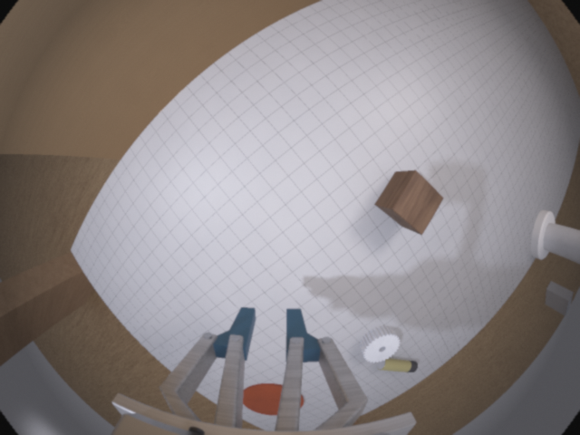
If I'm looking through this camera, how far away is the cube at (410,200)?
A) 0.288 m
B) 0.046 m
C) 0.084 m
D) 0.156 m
D
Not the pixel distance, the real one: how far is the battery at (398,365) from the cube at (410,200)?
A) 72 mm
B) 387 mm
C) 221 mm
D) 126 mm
C
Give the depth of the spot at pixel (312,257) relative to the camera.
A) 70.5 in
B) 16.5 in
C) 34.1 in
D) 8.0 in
D
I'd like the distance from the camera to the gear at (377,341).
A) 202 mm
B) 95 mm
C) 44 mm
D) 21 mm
A
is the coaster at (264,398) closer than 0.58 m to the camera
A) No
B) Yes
B
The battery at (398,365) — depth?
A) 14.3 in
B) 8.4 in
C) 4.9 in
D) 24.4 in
B
